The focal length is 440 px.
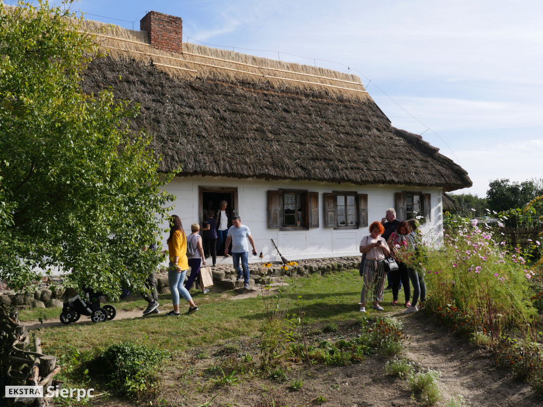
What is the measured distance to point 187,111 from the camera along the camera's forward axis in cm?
1098

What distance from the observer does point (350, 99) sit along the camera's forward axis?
15.5 meters

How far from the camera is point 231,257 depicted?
11.1m

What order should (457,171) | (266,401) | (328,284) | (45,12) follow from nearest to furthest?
(266,401) → (45,12) → (328,284) → (457,171)

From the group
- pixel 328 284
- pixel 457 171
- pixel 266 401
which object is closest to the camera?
pixel 266 401

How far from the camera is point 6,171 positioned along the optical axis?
3910 millimetres

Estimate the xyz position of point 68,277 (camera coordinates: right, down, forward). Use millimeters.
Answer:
(-1930, 704, 4164)

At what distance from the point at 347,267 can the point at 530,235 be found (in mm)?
7609

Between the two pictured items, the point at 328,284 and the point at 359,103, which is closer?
the point at 328,284

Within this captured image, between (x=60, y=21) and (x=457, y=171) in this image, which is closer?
(x=60, y=21)

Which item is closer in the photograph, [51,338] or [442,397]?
[442,397]

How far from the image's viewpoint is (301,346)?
4973 mm

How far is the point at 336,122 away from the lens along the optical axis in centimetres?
1388

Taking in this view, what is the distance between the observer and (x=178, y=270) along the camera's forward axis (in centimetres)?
664

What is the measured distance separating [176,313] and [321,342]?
2568 mm

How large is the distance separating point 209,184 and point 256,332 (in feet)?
17.7

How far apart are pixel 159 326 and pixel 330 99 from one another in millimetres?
10863

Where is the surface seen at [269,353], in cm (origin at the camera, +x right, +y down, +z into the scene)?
(-2, 162, 472)

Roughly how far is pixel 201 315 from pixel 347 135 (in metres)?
8.47

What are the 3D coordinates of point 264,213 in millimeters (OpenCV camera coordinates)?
(-187, 257, 11453)

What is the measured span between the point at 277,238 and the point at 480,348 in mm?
7033

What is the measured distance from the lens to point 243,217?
1115cm

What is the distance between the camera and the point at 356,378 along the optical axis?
4422 millimetres
